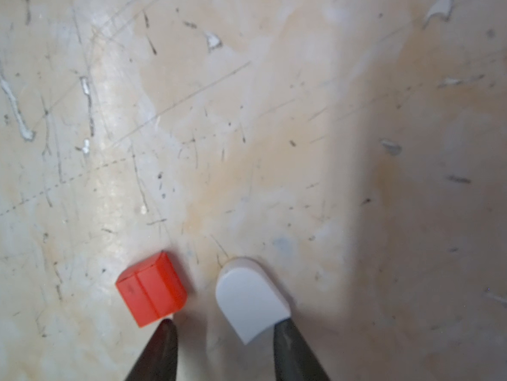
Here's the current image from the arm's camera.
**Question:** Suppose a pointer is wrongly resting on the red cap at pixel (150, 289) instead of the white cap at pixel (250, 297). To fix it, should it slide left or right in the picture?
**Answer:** right

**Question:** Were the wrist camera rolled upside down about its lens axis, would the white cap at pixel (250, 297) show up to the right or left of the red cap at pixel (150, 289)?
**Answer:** left

